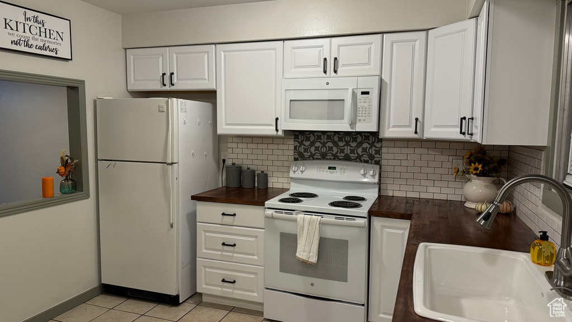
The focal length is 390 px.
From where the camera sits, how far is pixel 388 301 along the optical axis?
8.87 ft

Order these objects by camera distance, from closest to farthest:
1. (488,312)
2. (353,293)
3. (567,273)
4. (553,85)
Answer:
(567,273)
(488,312)
(553,85)
(353,293)

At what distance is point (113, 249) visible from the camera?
3.30m

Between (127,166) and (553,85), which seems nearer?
(553,85)

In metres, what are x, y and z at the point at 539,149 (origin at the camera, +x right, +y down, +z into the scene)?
(1.35, -0.06, 2.08)

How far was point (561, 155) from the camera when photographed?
1752mm

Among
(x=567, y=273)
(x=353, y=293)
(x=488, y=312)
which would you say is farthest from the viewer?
(x=353, y=293)

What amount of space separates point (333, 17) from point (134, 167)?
1.96m

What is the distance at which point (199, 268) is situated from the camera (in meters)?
3.21

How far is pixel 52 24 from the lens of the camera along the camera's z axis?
2.86 metres

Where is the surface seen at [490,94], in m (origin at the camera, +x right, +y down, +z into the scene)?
(1.06, -0.34, 2.02)

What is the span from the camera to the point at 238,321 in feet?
9.76

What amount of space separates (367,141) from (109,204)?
2215mm

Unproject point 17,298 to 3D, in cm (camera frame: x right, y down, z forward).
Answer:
(-186, 96, 271)

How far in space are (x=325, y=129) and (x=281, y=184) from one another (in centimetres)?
82

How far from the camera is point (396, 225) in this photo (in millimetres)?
2643

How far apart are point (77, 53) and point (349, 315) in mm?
2862

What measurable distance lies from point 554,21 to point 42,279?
3.59 meters

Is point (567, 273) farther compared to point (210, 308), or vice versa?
point (210, 308)

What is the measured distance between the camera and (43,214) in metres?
2.87

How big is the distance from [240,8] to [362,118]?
4.36ft

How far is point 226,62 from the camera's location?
3232mm

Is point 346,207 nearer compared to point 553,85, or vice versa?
point 553,85
